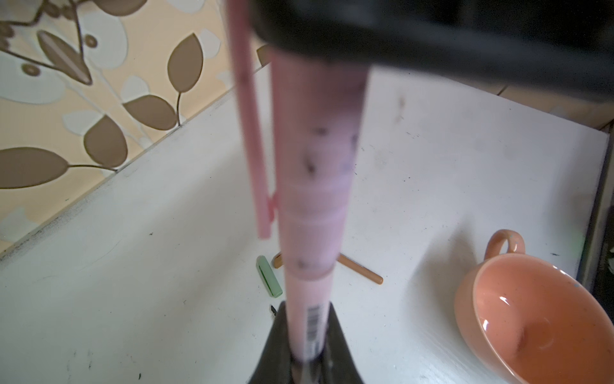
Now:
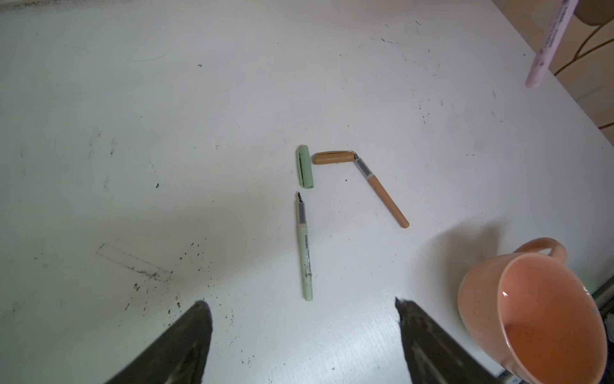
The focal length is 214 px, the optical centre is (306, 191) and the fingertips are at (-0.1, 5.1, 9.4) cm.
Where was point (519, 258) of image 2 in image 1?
[483, 268]
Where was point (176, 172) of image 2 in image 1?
[154, 351]
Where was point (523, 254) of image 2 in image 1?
[485, 263]
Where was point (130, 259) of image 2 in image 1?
out of view
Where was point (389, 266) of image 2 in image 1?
[383, 331]
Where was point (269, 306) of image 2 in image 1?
out of view
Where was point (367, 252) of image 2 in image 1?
[357, 329]
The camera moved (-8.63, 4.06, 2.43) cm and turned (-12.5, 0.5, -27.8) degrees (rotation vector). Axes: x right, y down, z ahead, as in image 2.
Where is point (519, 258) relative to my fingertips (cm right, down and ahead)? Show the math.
Same point in image 1: (483, 268)
Lens distortion: small
Corrected for the turn = (483, 268) rotated by (12.5, -0.5, 27.8) degrees = (424, 285)
Parallax in x = 424 - 519 = -95 px
Pixels from centre = 424 - 306 = 118 px
Depth = (focal length · move right - pixels from centre · move ahead) / parallax = (214 · (-8.63) - 118 · 2.43) / (-95) = (-1846.82 - 286.74) / (-95) = -2133.56 / (-95) = 22.5 cm
Right of the camera ≈ 22.4 cm
Down from the camera ≈ 6.6 cm
From the fingertips = (right, down, depth) - fingertips = (22.4, 6.6, 22.5) - (-0.1, 5.1, 9.4) = (22.5, 1.5, 13.1) cm
Is that point where the fingertips would close? no
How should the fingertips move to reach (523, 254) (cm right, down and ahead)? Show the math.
Same point in image 1: (485, 263)
Lens distortion: small
Corrected for the turn = (485, 263) rotated by (12.5, -0.5, 27.8) degrees = (429, 282)
Parallax in x = 429 - 523 = -94 px
Pixels from centre = 429 - 306 = 123 px
Depth = (focal length · move right - pixels from centre · move ahead) / parallax = (214 · (-8.63) - 123 · 2.43) / (-94) = (-1846.82 - 298.89) / (-94) = -2145.71 / (-94) = 22.8 cm
Right of the camera ≈ 23.1 cm
Down from the camera ≈ 6.3 cm
From the fingertips = (right, down, depth) - fingertips = (23.1, 6.3, 22.8) - (-0.1, 5.1, 9.4) = (23.2, 1.2, 13.4) cm
Is that point where the fingertips would close? no
